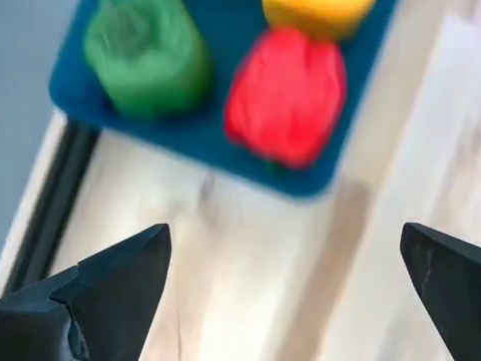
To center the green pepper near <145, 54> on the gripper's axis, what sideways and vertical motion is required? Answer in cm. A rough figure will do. 7 cm left, 6 cm up
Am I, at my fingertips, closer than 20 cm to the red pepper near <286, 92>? Yes
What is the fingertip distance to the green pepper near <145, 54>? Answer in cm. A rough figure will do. 14 cm
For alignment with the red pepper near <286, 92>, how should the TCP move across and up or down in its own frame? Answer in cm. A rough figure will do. 1 cm right, 4 cm up
